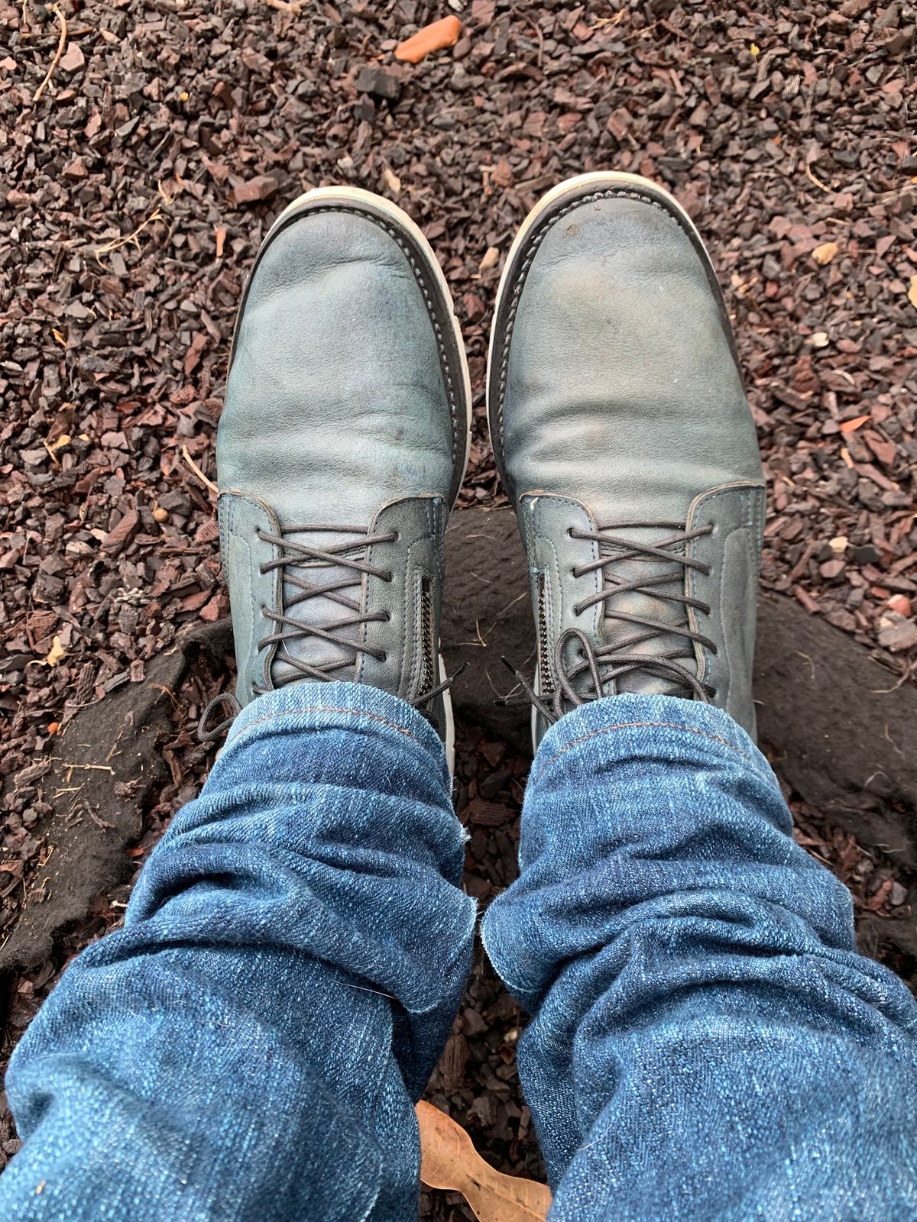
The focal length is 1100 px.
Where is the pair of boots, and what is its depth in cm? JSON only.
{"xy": [559, 446], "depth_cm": 46.6}
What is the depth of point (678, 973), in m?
0.31
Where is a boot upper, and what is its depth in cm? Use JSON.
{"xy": [630, 445], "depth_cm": 46.4}
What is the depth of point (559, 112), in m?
0.50
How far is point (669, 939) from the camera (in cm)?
31.7
